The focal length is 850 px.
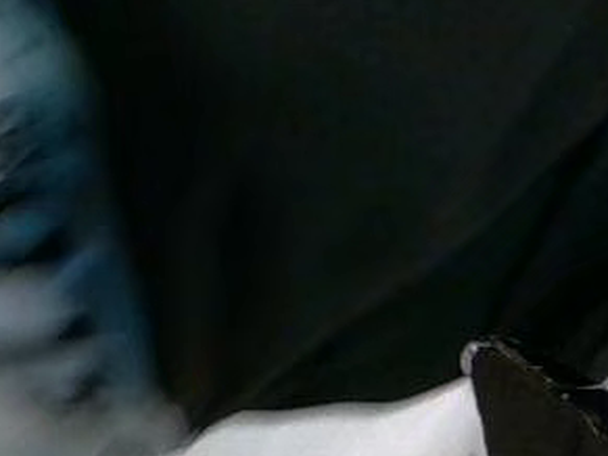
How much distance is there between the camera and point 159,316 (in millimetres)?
184

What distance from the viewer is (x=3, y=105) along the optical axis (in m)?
0.164

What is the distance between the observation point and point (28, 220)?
0.562 ft

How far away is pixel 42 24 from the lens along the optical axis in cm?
15.8

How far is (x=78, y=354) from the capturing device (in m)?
0.188

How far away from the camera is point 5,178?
0.169 metres

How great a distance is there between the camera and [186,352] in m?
0.192

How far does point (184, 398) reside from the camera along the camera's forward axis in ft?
0.664

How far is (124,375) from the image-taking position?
0.194 meters
